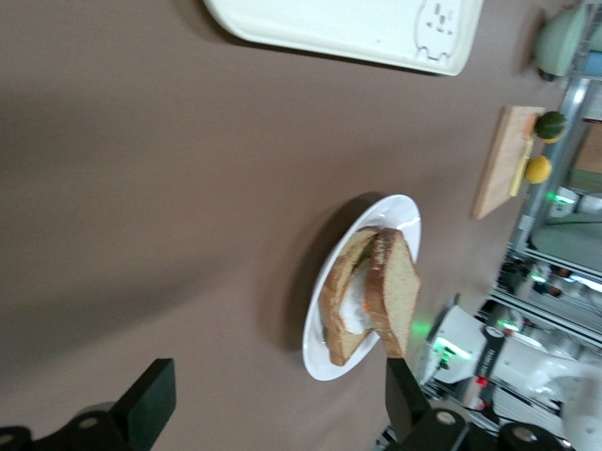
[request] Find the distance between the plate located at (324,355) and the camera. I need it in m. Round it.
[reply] Approx. 0.40 meters.
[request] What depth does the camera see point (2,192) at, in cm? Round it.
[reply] Approx. 15 centimeters.
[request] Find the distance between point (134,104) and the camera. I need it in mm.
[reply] Approx. 182 millimeters.
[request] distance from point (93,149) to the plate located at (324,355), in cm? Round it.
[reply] Approx. 32 centimeters.
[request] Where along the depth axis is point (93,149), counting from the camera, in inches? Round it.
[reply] Approx. 7 inches.
